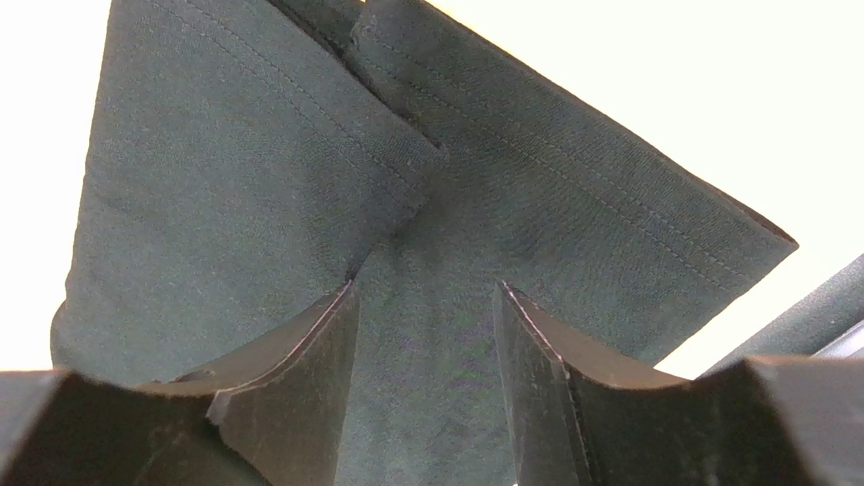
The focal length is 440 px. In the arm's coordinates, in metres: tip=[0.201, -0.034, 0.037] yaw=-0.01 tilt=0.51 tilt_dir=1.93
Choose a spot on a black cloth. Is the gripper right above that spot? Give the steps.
Black cloth: at (310, 147)
Spot straight below the gripper: (438, 258)
Gap right in the image ≈ -0.048 m
Gap up in the image ≈ 0.043 m
Image right, in the arm's axes = (cos(yaw), sin(yaw)) = (cos(-0.01), sin(-0.01)) = (1.000, -0.010)
Image up, in the arm's axes = (-sin(yaw), cos(yaw)) = (0.010, 1.000)
Move = gap right · image right + gap up · image up = -0.048 · (1.000, -0.010) + 0.043 · (0.010, 1.000) = (-0.048, 0.043) m
Goal = tip + move = (0.201, -0.034) + (-0.048, 0.043) = (0.153, 0.009) m
Distance to move = √((-0.048)² + 0.043²) = 0.064 m
Lined up (within 0.02 m)? 0.064 ≥ 0.02, so no
